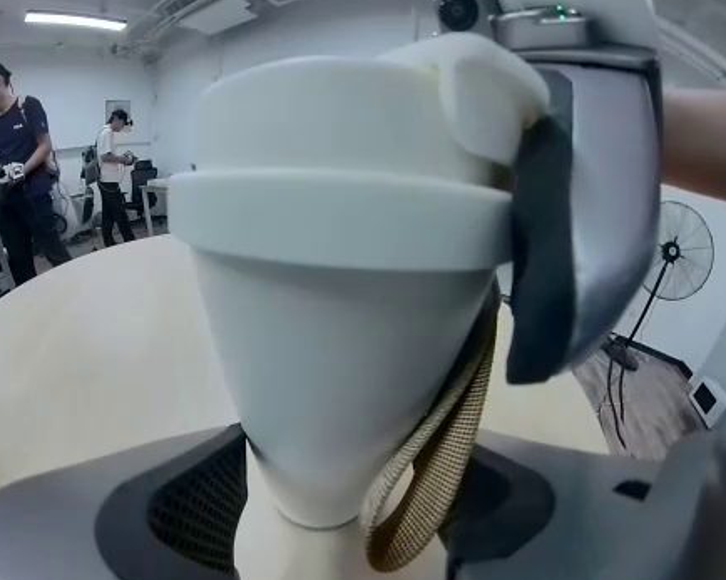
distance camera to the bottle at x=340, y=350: 5.6 centimeters.
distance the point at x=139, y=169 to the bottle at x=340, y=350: 502.3 centimeters.
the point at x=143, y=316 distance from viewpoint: 26.5 centimeters.
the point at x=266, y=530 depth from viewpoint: 10.4 centimeters.
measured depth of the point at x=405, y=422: 7.9 centimeters.
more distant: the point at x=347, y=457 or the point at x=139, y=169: The point at x=139, y=169.
